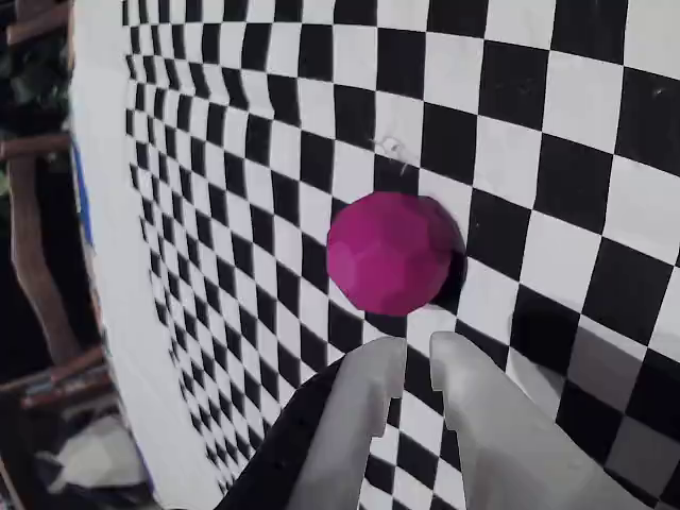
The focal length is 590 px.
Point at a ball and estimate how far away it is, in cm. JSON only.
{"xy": [393, 252], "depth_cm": 14.5}
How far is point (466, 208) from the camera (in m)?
0.158
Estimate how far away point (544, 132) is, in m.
0.132
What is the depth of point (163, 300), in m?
0.399
